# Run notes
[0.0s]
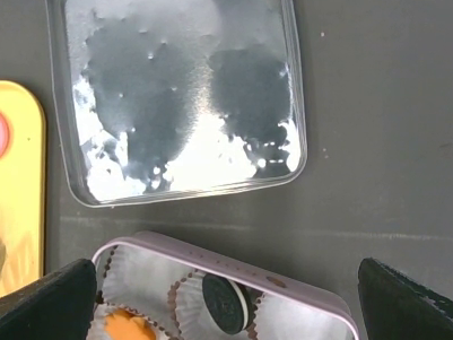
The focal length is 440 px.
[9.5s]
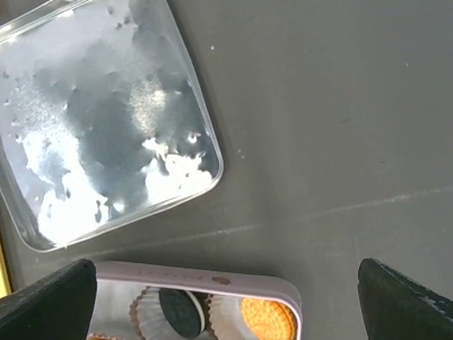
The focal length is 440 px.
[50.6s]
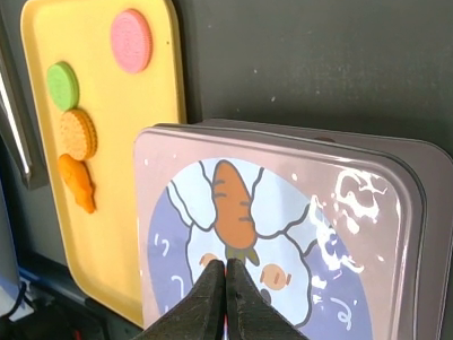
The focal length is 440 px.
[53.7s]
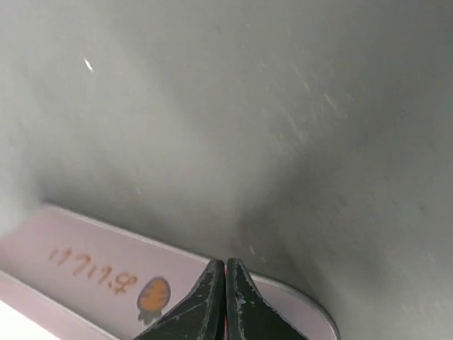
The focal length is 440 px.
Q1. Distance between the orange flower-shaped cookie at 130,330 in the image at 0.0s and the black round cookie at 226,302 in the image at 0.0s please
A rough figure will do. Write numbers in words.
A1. eight centimetres

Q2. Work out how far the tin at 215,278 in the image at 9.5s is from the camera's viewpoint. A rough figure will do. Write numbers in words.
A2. thirty-three centimetres

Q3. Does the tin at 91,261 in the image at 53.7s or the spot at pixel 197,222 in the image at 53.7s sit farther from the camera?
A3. the tin at 91,261 in the image at 53.7s

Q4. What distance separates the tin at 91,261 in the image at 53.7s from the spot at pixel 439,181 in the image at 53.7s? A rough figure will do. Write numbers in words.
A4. fourteen centimetres

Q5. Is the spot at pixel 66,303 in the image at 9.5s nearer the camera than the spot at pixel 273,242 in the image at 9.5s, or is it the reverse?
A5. the spot at pixel 66,303 in the image at 9.5s

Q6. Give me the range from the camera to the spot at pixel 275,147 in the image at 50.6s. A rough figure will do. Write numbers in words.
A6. twenty centimetres

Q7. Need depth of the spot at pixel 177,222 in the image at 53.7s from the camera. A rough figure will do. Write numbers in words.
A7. seventeen centimetres

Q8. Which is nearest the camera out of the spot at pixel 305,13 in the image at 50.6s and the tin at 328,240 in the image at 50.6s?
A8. the tin at 328,240 in the image at 50.6s

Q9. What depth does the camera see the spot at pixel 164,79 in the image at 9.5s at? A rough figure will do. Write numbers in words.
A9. thirty-six centimetres

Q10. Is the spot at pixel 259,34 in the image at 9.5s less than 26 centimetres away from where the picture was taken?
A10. no

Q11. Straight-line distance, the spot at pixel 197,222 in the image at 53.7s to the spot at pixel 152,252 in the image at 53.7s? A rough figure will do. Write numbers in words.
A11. three centimetres

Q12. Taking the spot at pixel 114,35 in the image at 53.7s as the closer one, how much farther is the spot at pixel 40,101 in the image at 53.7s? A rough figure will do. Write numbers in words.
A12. five centimetres

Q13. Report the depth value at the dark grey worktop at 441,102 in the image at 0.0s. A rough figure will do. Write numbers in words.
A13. thirty-one centimetres

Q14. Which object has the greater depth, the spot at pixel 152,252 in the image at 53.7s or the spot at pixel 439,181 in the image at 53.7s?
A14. the spot at pixel 152,252 in the image at 53.7s

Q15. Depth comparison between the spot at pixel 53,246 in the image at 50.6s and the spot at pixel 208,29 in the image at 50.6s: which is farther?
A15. the spot at pixel 53,246 in the image at 50.6s

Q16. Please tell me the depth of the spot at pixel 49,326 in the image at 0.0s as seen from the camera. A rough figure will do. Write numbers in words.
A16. eleven centimetres

